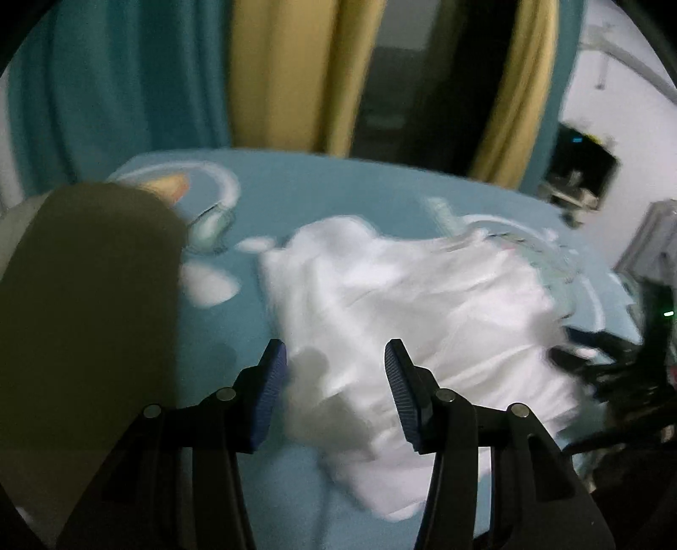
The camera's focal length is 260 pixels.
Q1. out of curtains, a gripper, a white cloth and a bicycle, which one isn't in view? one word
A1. bicycle

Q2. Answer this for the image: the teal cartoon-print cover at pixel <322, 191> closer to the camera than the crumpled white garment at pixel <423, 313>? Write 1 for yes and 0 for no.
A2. 0

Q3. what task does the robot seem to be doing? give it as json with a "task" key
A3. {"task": "handling a crumpled white cloth, maybe to fold or straighten it"}

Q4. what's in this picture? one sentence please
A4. a rumpled white cloth lies on a teal patterned surface in front of a black two-fingered gripper, with teal and yellow curtains behind and part of another robot gripper at the right.

